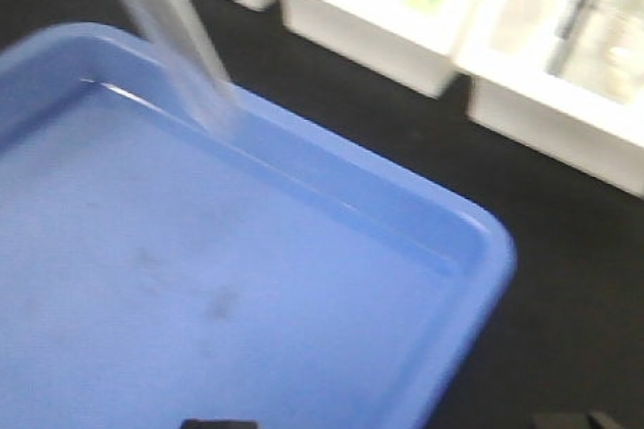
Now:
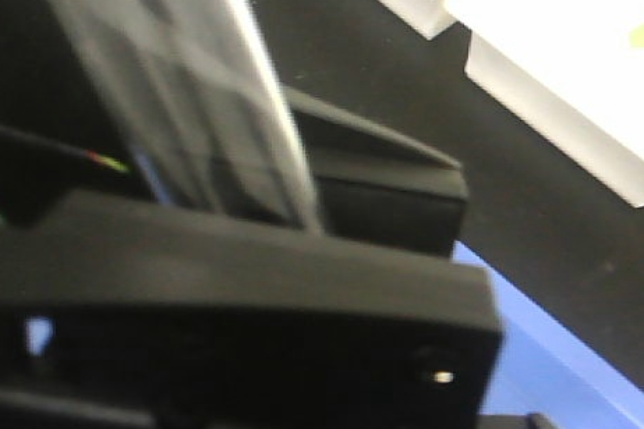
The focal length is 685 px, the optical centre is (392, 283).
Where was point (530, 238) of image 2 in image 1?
[356, 127]
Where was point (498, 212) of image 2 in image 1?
[329, 114]
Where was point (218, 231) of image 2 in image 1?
out of view
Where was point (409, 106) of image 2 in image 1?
[249, 55]
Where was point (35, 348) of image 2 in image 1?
out of view
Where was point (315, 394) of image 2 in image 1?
out of view
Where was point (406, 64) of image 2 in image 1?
[243, 30]
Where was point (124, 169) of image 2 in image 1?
out of view
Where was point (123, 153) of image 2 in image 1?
out of view
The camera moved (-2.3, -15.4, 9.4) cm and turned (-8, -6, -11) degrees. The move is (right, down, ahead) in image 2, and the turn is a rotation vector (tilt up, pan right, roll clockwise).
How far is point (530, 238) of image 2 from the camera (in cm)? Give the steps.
Match in image 1: (356, 127)
Lens distortion: small
Without the rotation = (356, 127) rotated by (8, 6, 11) degrees = (469, 25)
Shift in y = 25 - 238 = -213 px
Pixels from centre = 25 - 283 = -258 px
Depth = (focal length × move down - pixels from centre × move ahead) / shift = (685 × (-15.4) - (-258) × 9.4) / (-213) = (-10549 - (-2425.2)) / (-213) = -8123.8 / (-213) = 38.1 cm
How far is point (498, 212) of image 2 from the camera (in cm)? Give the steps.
Match in image 1: (329, 114)
Lens distortion: small
Without the rotation = (329, 114) rotated by (8, 6, 11) degrees = (444, 7)
Shift in y = 7 - 212 = -205 px
Pixels from centre = 7 - 283 = -276 px
Depth = (focal length × move down - pixels from centre × move ahead) / shift = (685 × (-15.4) - (-276) × 9.4) / (-205) = (-10549 - (-2594.4)) / (-205) = -7954.6 / (-205) = 38.8 cm
